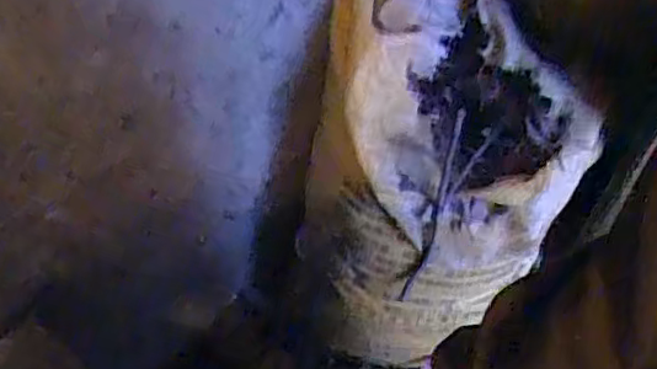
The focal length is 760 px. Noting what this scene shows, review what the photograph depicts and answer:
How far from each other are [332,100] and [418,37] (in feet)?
0.58

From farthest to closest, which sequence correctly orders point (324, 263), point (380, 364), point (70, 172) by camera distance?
1. point (380, 364)
2. point (324, 263)
3. point (70, 172)

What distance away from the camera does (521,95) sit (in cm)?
103.0

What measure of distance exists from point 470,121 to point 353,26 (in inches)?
8.52

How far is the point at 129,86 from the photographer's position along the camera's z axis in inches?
35.48

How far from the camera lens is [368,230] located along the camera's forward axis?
1.08m

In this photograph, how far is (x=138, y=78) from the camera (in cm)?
90.0

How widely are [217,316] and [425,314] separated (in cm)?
36.4

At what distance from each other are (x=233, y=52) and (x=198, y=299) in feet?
1.51

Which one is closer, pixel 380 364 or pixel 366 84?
pixel 366 84

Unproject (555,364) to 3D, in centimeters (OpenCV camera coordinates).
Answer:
(8.8, 6.9, 28.3)

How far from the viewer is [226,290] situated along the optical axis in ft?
4.20

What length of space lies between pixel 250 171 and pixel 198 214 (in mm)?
100

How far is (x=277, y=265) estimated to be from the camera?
4.177 ft

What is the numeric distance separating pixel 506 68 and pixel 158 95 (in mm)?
466

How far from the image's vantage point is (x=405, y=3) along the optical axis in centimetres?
102.6

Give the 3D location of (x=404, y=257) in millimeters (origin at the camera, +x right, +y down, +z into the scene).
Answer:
(112, 107, 1098)

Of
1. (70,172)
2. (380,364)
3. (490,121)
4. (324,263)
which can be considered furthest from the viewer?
(380,364)

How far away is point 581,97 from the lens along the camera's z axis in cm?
105.4

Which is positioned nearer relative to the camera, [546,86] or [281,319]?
[546,86]

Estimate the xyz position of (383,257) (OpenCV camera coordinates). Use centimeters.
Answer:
(8.2, 10.8, 111.1)

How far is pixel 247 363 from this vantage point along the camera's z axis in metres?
1.33
